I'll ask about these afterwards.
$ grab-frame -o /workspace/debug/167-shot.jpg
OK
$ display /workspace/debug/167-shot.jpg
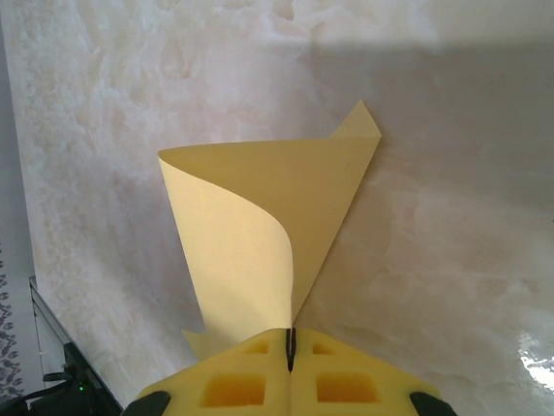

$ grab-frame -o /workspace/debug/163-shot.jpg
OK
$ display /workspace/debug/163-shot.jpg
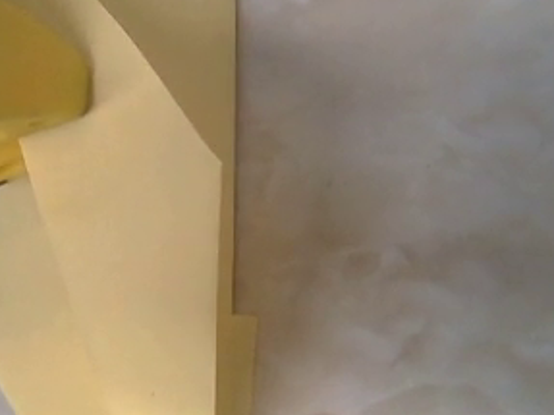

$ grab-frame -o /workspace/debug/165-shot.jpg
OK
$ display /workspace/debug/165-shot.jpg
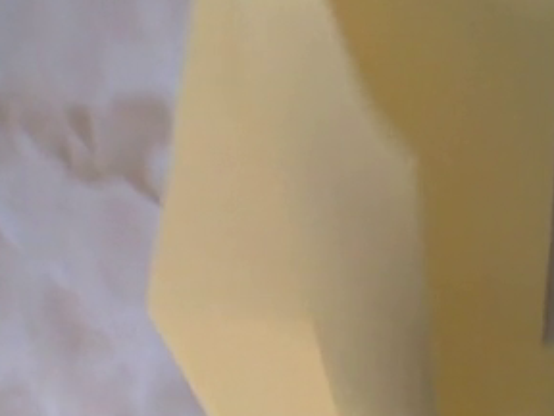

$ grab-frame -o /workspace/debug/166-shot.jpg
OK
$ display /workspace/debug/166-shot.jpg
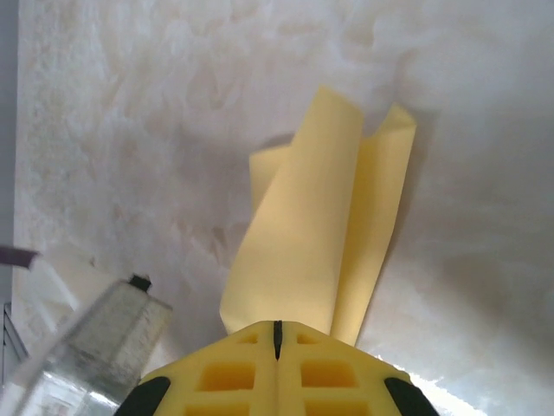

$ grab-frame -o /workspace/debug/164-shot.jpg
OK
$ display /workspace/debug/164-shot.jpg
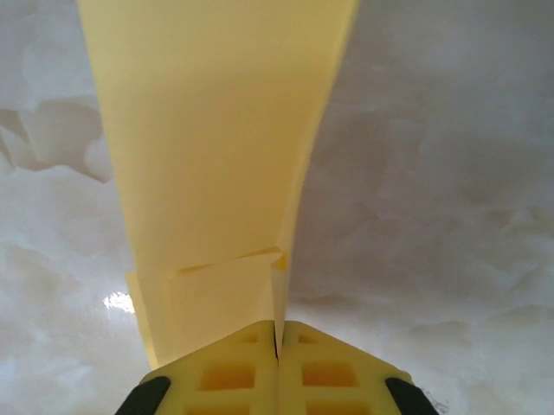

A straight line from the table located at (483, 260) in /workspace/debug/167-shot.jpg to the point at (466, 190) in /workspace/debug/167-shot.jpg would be 24 millimetres long.
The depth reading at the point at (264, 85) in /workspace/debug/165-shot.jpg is 180 millimetres.
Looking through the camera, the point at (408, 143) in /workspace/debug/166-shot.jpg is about 114 millimetres away.
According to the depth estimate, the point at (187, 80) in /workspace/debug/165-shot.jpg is 194 millimetres from the camera.
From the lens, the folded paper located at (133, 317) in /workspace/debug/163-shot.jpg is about 178 millimetres away.
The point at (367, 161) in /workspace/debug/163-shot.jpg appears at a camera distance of 198 millimetres.
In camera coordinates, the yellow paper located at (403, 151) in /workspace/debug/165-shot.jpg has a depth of 158 millimetres.
